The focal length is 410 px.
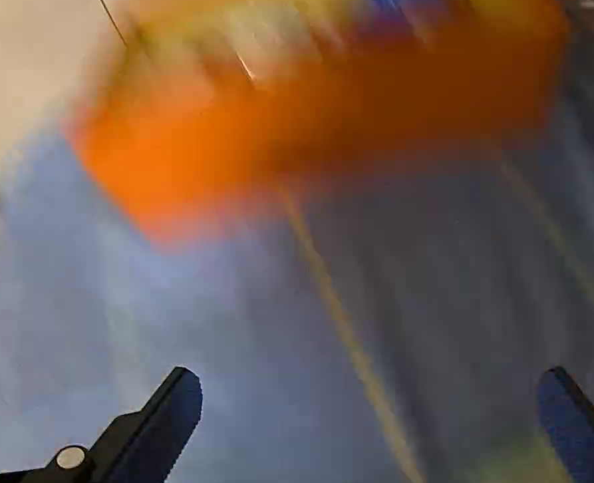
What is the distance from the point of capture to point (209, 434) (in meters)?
0.24

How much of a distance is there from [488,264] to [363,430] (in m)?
0.13

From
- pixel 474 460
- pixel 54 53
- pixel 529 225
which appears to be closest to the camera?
pixel 474 460

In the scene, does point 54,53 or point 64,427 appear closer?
point 64,427

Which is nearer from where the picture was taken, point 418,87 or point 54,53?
point 418,87

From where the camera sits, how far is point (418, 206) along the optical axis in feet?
0.89

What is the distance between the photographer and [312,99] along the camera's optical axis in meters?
0.25

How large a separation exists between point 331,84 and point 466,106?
10.8 cm

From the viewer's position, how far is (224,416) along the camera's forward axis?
24.6cm

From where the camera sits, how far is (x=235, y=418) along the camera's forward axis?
243mm

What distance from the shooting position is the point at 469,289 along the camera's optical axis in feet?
0.77

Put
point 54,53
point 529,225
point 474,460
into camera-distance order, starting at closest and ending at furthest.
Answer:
point 474,460 → point 529,225 → point 54,53

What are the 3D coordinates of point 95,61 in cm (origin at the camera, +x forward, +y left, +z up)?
(41.6, 25.0, 21.2)

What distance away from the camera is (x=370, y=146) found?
0.29 metres

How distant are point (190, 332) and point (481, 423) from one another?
0.659 ft

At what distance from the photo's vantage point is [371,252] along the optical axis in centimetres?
26.5

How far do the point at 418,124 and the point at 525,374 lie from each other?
0.615 ft

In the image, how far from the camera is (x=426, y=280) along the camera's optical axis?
0.25m

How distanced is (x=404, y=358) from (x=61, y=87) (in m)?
0.48

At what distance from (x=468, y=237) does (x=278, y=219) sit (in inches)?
5.29

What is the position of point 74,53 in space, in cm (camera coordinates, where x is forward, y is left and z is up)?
(39.7, 27.3, 21.8)

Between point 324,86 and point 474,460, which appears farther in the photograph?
point 324,86

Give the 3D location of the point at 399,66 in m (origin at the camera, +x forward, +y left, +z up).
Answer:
(0.240, -0.062, 0.113)
